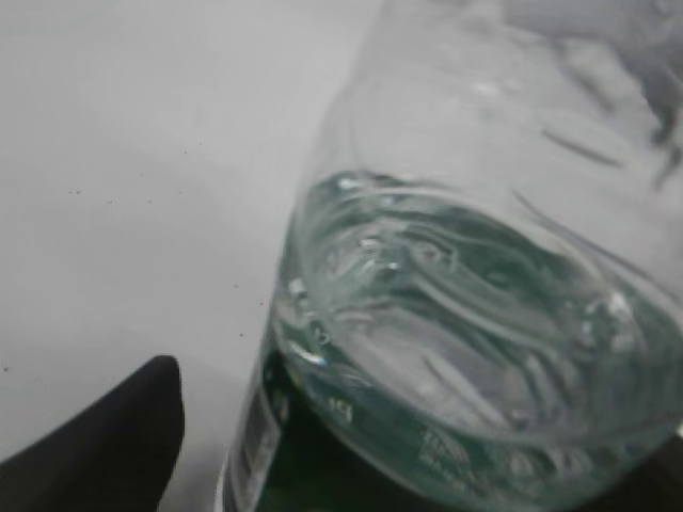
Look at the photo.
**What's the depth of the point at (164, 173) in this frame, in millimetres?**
roughly 218mm

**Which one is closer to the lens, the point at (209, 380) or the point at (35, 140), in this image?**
the point at (209, 380)

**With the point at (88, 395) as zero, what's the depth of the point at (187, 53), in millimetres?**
roughly 171mm

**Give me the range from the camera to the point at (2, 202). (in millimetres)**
roughly 181mm

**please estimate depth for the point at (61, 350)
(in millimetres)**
roughly 147mm

